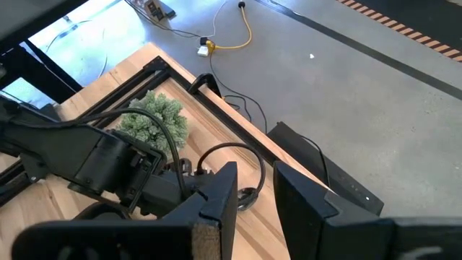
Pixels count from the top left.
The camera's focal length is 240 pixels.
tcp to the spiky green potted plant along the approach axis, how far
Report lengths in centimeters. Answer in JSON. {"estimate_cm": 32.3}
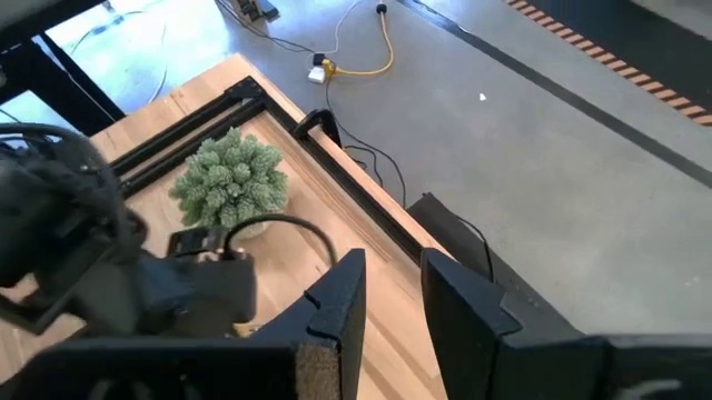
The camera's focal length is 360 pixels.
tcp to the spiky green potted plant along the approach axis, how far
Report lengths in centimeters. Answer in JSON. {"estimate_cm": 32.9}
